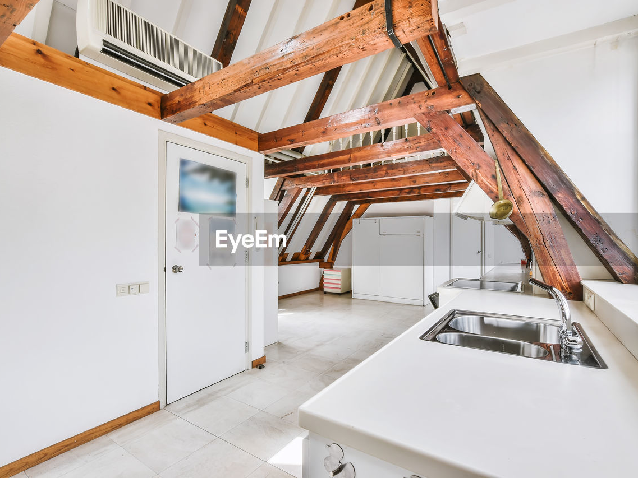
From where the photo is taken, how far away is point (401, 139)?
12.0ft

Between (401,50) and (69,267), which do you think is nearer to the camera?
(69,267)

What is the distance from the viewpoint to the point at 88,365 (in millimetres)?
1941

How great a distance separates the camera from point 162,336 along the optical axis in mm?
2356

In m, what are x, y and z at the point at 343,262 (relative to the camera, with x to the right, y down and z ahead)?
(0.60, 0.60, 8.38)

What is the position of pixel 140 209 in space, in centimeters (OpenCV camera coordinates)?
(-124, -20, 221)

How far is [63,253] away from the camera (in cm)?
183

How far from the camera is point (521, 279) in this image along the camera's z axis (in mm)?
3424

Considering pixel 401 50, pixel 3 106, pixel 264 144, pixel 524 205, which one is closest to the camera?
pixel 3 106

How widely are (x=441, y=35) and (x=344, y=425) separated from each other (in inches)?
83.8

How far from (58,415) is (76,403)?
0.31 ft

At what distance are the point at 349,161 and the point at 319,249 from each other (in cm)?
429

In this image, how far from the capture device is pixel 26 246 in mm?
1694

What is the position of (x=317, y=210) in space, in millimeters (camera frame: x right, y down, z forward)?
(-48, -599, 6847)

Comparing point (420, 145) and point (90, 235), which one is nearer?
point (90, 235)

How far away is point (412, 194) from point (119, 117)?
533 cm

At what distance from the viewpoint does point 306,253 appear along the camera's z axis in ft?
25.0

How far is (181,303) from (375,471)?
7.15ft

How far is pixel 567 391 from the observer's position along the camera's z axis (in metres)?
0.85

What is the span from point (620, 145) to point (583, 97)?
355mm

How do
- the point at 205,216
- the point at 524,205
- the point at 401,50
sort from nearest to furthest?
the point at 524,205, the point at 205,216, the point at 401,50

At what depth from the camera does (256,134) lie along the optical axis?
3.22 meters

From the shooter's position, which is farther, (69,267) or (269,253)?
(269,253)
